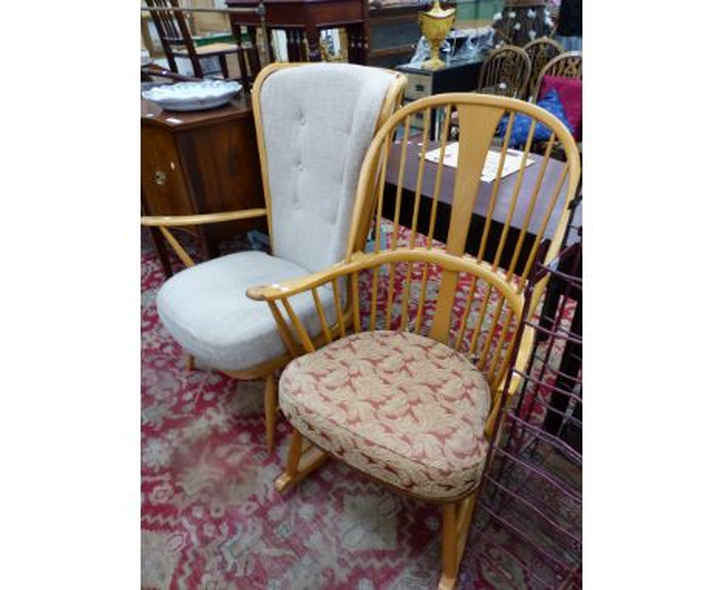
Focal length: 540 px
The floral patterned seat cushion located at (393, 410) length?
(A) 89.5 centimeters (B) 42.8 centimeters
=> (B)
